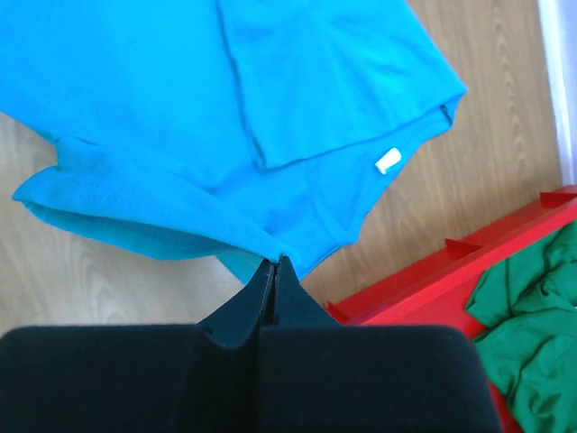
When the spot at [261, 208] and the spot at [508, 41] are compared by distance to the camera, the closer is the spot at [261, 208].
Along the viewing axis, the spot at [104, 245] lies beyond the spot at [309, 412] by 24.1 cm.
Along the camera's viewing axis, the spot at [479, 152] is 38.3 cm out.
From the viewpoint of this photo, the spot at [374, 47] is 32.4 cm away.
